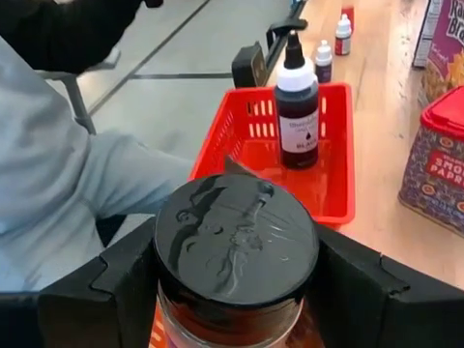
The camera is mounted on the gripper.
- Is a black lid visible? Reply YES or NO.
- YES.
